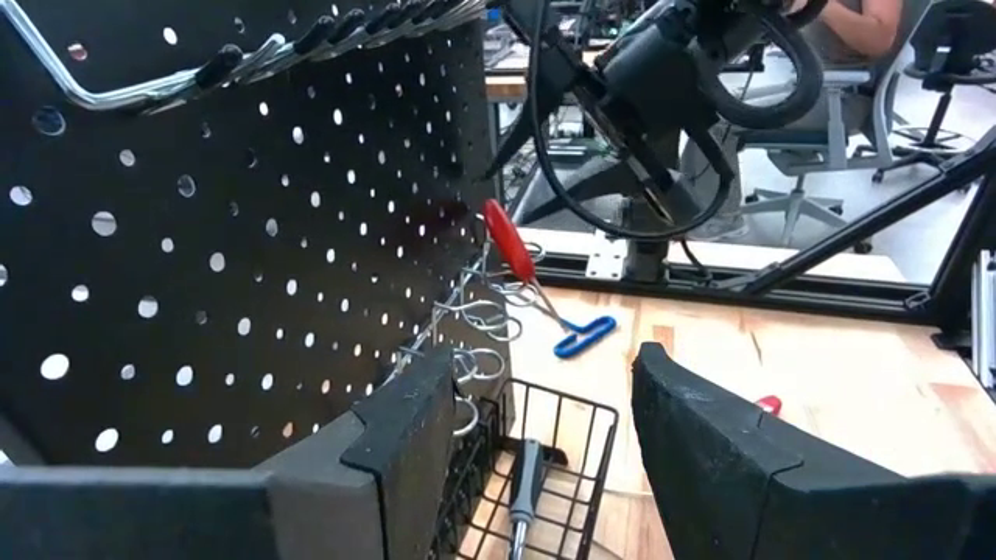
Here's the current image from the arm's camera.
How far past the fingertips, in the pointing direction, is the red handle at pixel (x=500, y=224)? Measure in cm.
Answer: 25.5
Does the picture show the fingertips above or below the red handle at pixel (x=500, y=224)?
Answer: below
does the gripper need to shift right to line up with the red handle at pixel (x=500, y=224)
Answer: no
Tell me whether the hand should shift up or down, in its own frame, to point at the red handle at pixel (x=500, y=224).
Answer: down
